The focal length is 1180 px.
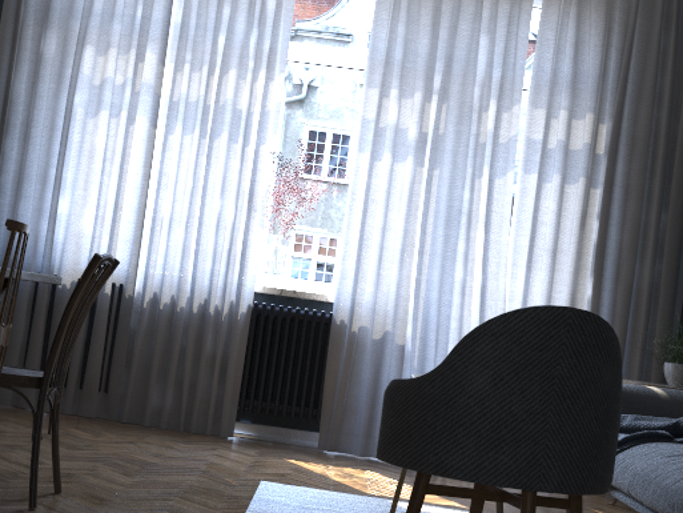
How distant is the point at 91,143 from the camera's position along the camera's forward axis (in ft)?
21.0

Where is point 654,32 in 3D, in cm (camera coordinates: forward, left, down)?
(642, -167, -120)

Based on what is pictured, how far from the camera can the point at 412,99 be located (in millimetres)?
6390

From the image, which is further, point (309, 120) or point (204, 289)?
point (309, 120)

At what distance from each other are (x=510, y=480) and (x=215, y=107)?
12.8 feet

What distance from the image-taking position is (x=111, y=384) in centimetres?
634

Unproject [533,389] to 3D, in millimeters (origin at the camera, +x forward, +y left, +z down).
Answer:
(2892, -463, 323)

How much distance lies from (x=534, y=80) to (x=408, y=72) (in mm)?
684

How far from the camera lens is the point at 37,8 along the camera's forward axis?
21.1ft

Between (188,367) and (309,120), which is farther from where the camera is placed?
(309,120)

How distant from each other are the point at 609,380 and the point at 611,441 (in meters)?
0.18

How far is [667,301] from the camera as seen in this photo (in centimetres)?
632

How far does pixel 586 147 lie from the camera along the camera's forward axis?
6.42 meters

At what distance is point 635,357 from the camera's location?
20.7 ft

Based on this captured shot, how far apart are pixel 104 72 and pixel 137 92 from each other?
231mm

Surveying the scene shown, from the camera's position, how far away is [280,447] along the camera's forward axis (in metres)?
6.24

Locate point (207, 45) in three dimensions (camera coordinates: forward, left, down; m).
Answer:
(6.44, 0.74, -1.15)

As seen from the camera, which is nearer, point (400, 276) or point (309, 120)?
point (400, 276)

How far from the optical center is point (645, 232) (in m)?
6.38

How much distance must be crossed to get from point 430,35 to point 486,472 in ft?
12.9

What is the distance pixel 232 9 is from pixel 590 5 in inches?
75.9
